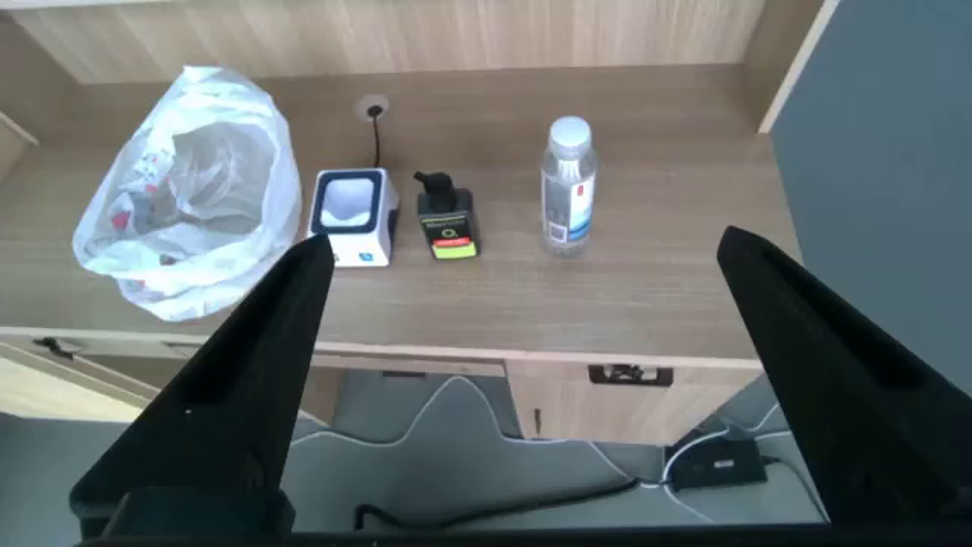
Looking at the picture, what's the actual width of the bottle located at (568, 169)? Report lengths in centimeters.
5.1 centimeters
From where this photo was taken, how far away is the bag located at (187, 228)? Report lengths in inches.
24.9 inches
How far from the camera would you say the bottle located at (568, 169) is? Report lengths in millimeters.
468 millimeters
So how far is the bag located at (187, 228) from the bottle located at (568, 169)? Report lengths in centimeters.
48.8 centimeters
